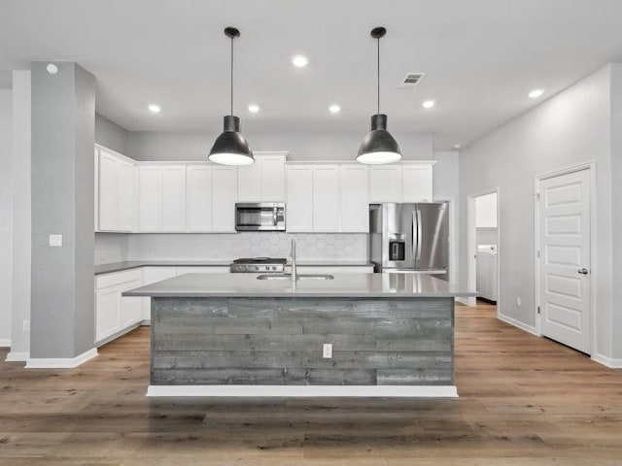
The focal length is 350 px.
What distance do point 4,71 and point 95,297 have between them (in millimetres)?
2539

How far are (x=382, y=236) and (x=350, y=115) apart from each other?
175 cm

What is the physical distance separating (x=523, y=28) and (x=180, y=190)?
15.0 feet

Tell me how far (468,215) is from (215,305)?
17.0 ft

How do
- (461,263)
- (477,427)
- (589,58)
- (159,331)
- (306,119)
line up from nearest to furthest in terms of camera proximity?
1. (477,427)
2. (159,331)
3. (589,58)
4. (306,119)
5. (461,263)

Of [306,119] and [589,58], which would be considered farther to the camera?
[306,119]

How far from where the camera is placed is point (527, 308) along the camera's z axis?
15.6ft

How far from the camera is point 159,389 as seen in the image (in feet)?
9.06

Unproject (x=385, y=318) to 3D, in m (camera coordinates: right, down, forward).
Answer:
(0.59, 0.68, 2.78)

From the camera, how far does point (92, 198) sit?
12.2 ft

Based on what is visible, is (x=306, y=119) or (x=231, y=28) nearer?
(x=231, y=28)

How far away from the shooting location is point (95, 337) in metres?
3.80

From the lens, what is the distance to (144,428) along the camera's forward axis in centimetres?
229

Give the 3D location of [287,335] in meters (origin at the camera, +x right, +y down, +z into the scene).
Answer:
(-0.19, 0.82, 2.78)

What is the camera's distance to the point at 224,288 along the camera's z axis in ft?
8.56

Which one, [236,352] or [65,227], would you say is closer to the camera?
[236,352]

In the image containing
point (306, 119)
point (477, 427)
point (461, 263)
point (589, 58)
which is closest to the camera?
point (477, 427)

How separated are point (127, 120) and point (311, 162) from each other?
275 cm

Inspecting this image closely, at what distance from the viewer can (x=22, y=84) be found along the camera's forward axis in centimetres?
359

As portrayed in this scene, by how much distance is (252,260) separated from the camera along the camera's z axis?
5.17m

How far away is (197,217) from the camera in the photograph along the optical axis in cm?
529

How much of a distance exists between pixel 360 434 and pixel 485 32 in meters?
3.25

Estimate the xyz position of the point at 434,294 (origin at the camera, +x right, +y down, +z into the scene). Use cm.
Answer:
(86, 43, 243)
